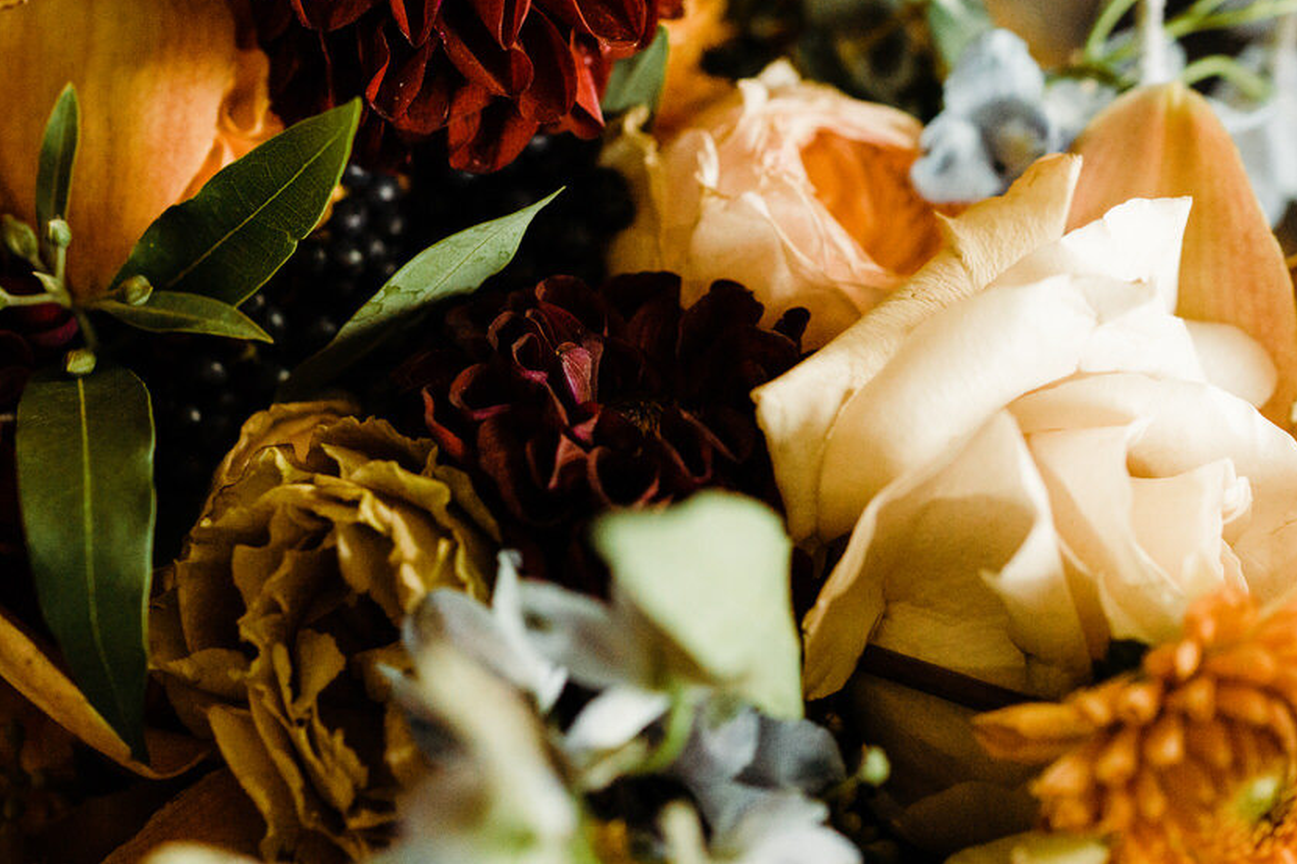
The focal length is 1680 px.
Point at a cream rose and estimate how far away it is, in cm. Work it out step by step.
Pixel: (1036, 455)
Endpoints: (793, 530), (1272, 375)
Apparent size = sqrt((1272 - 793)^2 + (530 - 375)^2) = 503 px
True size: about 6.7 cm
Distance from the camera = focal length * true size / apparent size = 1680 * 6.7 / 503 = 22.4 cm
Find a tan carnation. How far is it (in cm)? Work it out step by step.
Pixel: (314, 614)
Endpoints: (274, 860), (344, 410)
Apparent size = sqrt((344 - 274)^2 + (860 - 410)^2) = 455 px
True size: about 6.2 cm
Distance from the camera = focal length * true size / apparent size = 1680 * 6.2 / 455 = 22.9 cm
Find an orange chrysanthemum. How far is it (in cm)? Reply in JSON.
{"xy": [1224, 752], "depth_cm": 19.3}
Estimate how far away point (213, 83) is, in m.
0.264
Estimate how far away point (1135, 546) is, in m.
0.212
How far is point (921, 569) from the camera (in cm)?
22.9
